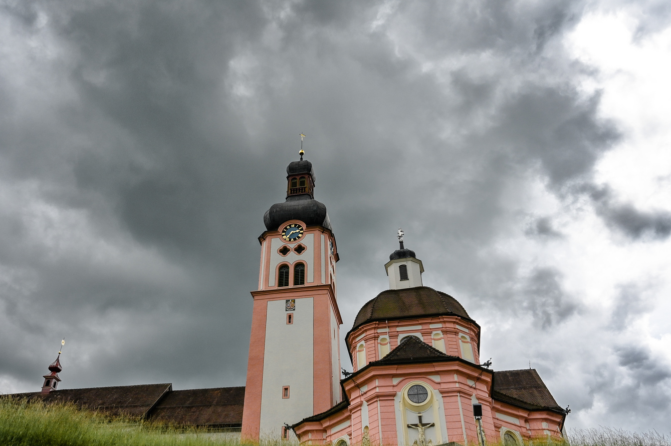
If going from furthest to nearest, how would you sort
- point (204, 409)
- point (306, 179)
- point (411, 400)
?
point (306, 179)
point (204, 409)
point (411, 400)

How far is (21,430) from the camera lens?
13.2 m

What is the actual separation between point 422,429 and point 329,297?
1447 cm

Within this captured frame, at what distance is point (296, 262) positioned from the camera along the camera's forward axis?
37397mm

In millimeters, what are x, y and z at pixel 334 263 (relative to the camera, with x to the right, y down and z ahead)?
(-73, 3330, 41103)

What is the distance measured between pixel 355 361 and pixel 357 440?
7.97 meters

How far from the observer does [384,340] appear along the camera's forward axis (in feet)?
101

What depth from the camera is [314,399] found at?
3048 cm

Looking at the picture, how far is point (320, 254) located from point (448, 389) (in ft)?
54.9

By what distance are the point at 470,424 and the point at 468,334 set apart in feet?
28.9

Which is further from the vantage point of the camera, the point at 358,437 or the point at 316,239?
the point at 316,239

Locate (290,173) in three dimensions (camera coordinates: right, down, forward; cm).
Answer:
(-403, -433, 4538)

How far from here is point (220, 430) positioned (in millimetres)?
35652

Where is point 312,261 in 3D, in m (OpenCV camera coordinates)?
(-1.65, 2.89, 37.10)

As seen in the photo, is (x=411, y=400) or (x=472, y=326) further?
(x=472, y=326)

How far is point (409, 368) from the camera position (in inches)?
921

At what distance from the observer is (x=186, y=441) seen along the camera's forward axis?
49.2ft

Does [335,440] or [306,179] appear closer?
[335,440]

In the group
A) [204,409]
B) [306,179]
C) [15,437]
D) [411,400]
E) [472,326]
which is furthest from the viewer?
[306,179]

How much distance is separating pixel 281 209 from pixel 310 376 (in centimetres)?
1449

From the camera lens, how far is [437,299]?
105 feet

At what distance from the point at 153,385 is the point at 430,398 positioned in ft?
91.7

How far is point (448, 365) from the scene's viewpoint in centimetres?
2313
